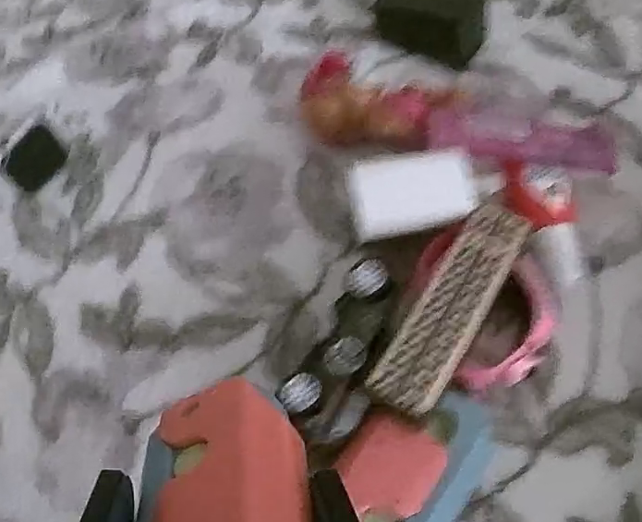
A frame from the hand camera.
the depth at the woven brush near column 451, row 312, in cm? 17.6cm
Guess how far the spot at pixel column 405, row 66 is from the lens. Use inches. 11.3in
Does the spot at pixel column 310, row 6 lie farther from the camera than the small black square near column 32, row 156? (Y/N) Y
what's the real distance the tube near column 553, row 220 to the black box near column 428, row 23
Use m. 0.124m
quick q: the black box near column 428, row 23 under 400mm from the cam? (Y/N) Y
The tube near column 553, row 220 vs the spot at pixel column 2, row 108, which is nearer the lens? The tube near column 553, row 220
